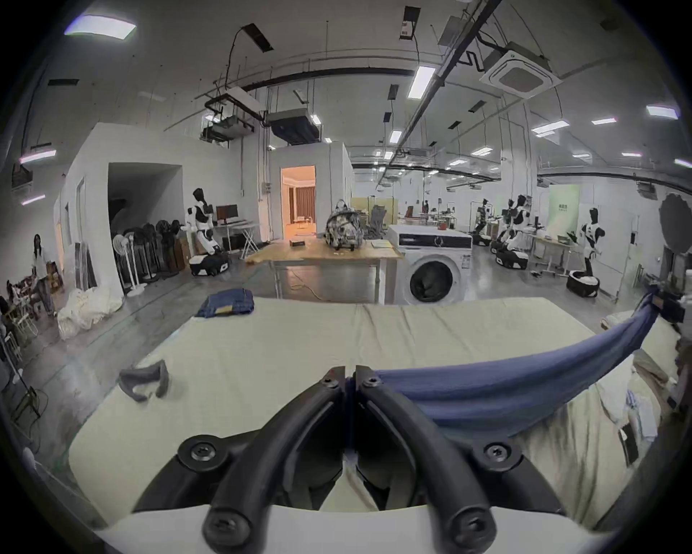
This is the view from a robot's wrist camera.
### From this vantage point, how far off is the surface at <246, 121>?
About 413.8 cm from the camera.

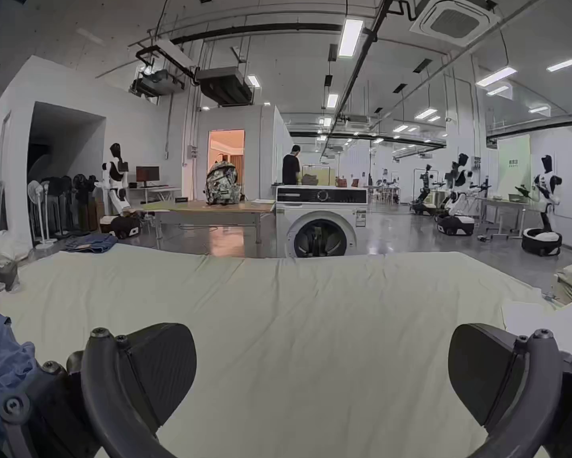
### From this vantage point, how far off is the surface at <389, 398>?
About 26.2 cm from the camera.

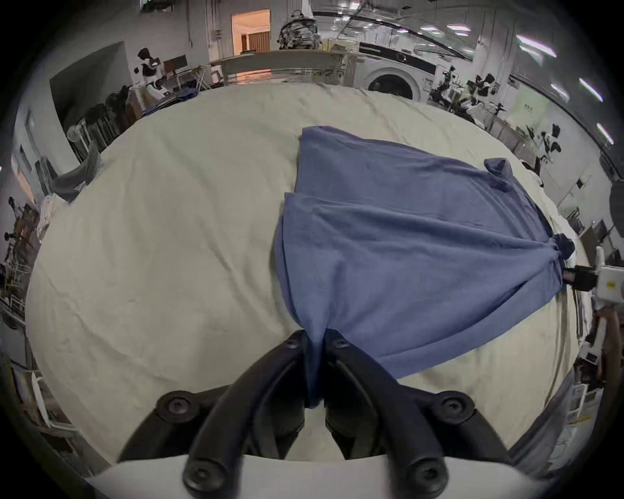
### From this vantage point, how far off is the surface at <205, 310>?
About 12.8 cm from the camera.

